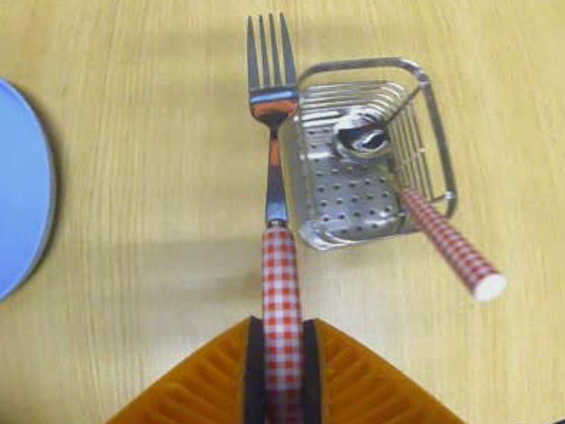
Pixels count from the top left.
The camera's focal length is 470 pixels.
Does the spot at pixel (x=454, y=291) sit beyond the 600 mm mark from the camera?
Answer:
No.
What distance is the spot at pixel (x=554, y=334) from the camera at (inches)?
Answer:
11.8
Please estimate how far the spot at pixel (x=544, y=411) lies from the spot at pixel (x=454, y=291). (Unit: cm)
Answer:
14.7
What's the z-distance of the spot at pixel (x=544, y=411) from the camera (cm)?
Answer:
29.0
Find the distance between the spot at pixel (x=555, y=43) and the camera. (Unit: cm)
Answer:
33.9
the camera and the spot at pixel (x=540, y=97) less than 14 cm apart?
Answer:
No.
